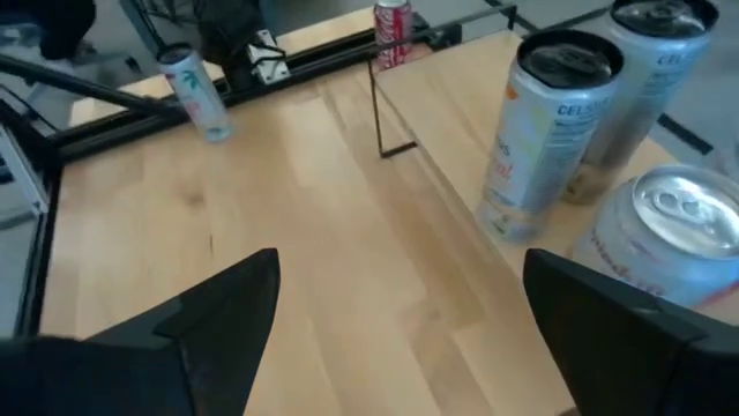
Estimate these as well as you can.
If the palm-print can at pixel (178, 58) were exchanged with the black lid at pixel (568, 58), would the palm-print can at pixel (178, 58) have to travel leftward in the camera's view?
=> no
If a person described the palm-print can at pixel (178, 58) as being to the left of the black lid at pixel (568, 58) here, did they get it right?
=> yes
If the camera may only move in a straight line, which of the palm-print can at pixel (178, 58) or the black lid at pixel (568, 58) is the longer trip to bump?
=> the palm-print can
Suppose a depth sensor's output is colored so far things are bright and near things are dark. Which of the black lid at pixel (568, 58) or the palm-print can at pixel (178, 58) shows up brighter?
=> the palm-print can
